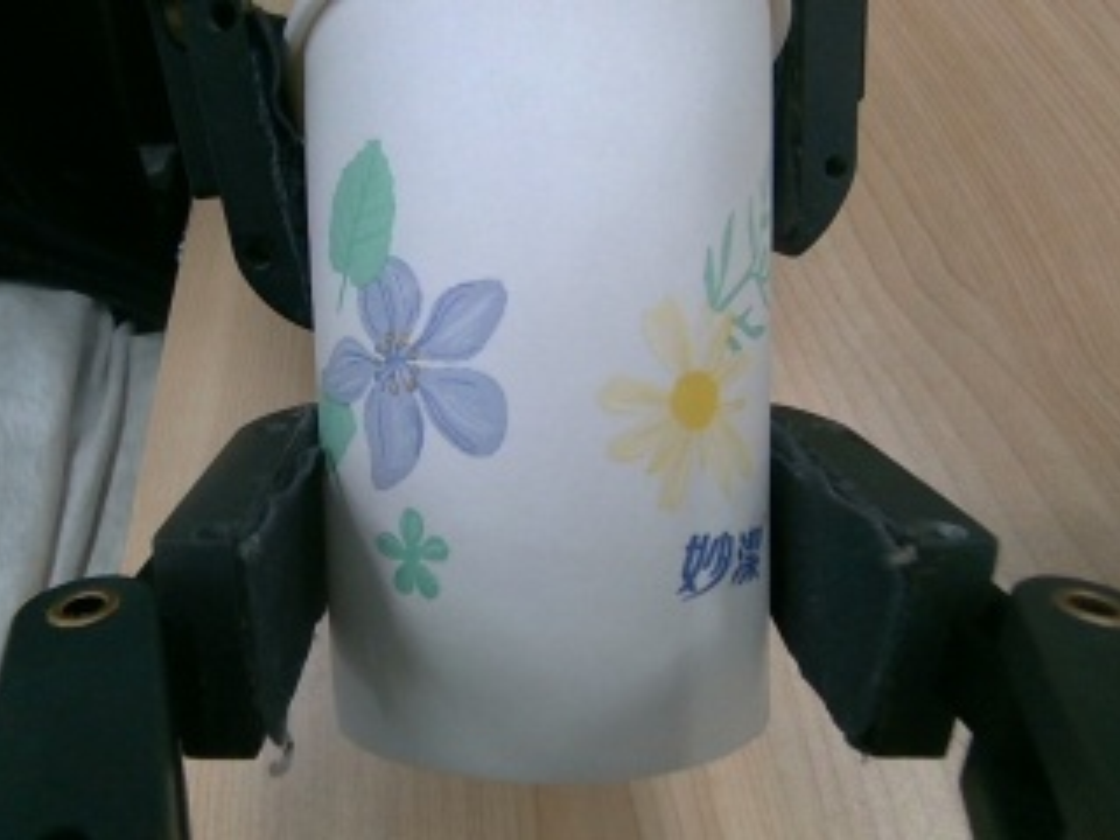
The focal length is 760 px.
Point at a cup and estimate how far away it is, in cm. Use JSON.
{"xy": [540, 351], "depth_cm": 6.9}
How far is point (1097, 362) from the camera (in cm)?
19.3
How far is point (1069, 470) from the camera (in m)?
0.180
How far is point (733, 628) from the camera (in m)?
0.078
